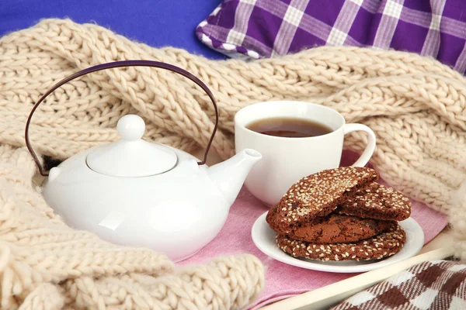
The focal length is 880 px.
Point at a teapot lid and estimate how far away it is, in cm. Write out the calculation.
Location: (131, 153)
Endpoints: (88, 154), (175, 153)
Size in the image = √((175 - 88)² + (154 - 153)²) = 87 px
Actual size ≈ 7.2 cm
Distance = focal length · actual size / size in the image = 880 · 7.2 / 87 = 72.8 cm
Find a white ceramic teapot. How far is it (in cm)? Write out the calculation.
Location: (144, 186)
Endpoints: (36, 163), (232, 202)
Size in the image = √((232 - 36)² + (202 - 163)²) = 200 px
Actual size ≈ 16.2 cm
Distance = focal length · actual size / size in the image = 880 · 16.2 / 200 = 71.3 cm
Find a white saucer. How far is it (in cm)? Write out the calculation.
Location: (338, 266)
Endpoints: (255, 245), (419, 249)
Size in the image = √((419 - 255)² + (249 - 245)²) = 164 px
Actual size ≈ 13.4 cm
Distance = focal length · actual size / size in the image = 880 · 13.4 / 164 = 71.9 cm
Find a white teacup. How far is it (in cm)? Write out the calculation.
Location: (293, 149)
Endpoints: (236, 150), (373, 132)
Size in the image = √((373 - 236)² + (150 - 132)²) = 138 px
Actual size ≈ 12.5 cm
Distance = focal length · actual size / size in the image = 880 · 12.5 / 138 = 79.7 cm
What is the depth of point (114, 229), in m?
0.696
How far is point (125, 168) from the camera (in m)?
0.713
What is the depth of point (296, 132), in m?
0.830
